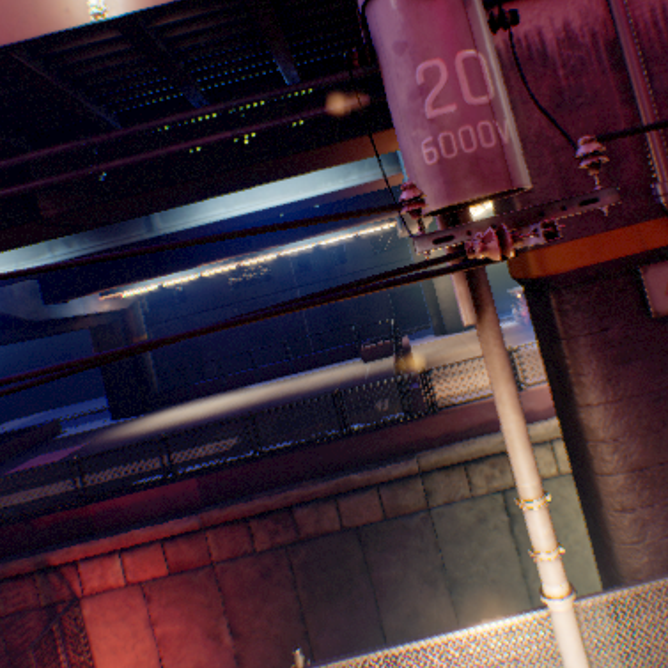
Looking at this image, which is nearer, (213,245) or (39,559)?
(39,559)

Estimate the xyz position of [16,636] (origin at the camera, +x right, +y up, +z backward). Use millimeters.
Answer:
(-8463, -7993, -17616)

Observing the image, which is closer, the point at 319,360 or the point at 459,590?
the point at 459,590

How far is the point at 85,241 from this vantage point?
1665 cm

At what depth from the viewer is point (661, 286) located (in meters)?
5.95

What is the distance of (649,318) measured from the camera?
20.3ft

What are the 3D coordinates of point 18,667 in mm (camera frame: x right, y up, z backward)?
(-8401, -8794, -17716)

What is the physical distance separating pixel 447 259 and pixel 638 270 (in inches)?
173

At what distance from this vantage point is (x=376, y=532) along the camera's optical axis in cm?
1626

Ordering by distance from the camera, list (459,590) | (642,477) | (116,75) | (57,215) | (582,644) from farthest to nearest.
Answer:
(459,590) → (57,215) → (116,75) → (642,477) → (582,644)

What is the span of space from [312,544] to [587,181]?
13.2 meters

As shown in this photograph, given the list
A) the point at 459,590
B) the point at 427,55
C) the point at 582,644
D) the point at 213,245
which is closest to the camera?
the point at 427,55

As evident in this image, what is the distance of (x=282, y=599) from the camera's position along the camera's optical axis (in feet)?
55.0

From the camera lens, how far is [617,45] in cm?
562

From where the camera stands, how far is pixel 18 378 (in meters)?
2.88

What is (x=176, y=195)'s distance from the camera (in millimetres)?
11647

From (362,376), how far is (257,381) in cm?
1079

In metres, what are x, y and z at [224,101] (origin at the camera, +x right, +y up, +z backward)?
(-2.00, 4.31, -10.14)

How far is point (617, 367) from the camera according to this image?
6.28m

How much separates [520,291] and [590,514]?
25.7 meters

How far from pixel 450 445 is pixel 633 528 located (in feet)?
30.5

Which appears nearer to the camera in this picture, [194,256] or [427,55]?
[427,55]

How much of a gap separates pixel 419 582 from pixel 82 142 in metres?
13.6
